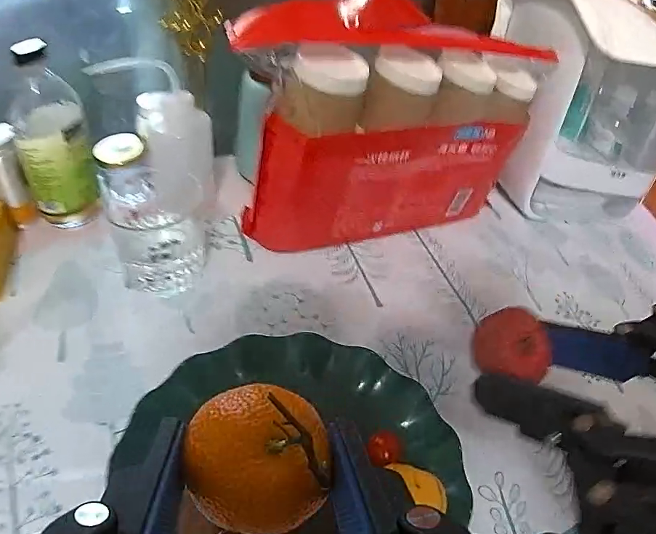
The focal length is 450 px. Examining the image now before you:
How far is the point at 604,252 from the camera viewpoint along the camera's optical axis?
53.1 centimetres

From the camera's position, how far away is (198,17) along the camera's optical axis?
0.433 m

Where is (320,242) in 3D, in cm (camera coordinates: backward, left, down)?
(-43.3, 0.7, -2.3)

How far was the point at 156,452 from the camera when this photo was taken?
9.1cm

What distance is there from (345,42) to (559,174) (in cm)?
31.4

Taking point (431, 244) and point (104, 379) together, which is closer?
point (104, 379)

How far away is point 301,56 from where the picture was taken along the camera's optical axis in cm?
28.8

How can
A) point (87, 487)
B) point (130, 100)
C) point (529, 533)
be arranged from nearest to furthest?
point (87, 487)
point (529, 533)
point (130, 100)

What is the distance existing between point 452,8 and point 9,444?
0.677 meters

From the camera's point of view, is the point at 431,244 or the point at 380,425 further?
the point at 431,244

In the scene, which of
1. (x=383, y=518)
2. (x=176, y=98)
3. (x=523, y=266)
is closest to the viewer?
(x=383, y=518)

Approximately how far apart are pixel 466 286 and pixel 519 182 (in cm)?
17.6

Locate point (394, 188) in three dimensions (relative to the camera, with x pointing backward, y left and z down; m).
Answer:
(-0.404, -0.062, -0.072)

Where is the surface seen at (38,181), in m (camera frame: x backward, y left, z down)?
(-0.367, 0.277, -0.092)

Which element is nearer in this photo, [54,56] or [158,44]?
[54,56]

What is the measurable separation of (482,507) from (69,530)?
1.021 feet

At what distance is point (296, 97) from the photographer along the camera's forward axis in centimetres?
30.1

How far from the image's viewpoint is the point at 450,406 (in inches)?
13.55

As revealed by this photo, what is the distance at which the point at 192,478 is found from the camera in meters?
0.095

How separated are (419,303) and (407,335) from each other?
0.040 m

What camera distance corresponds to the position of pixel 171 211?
36.2cm

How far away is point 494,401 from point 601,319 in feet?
1.280

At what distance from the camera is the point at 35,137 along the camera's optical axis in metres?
0.336
